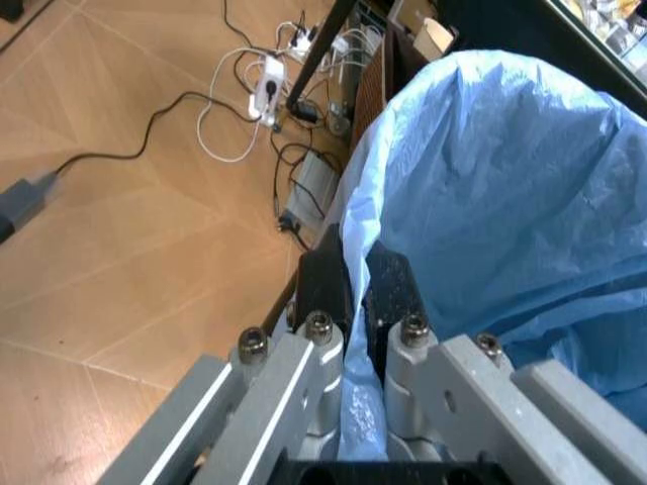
Measured from the camera, the spot at (52, 456) is 59cm away.
The photo places the spot at (72, 330) at a depth of 68cm.
Of the spot at (16, 383) and the spot at (165, 69), the one sitting further away is the spot at (165, 69).
In this photo, of the spot at (125, 139) and the spot at (523, 137), the more distant one is the spot at (125, 139).
In camera coordinates, the spot at (414, 92) has a depth of 15cm.
The spot at (165, 69) and the spot at (16, 383) are 82cm apart.
